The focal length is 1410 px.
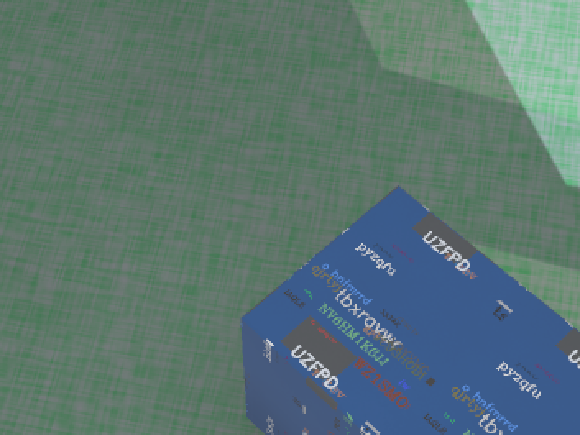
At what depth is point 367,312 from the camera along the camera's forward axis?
425 millimetres

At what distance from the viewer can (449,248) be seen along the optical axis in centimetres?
43.7

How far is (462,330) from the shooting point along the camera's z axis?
422 millimetres

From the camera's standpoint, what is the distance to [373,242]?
43.8 centimetres

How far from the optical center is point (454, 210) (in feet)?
1.742

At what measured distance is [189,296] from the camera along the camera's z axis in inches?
20.12

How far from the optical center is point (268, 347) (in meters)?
0.422

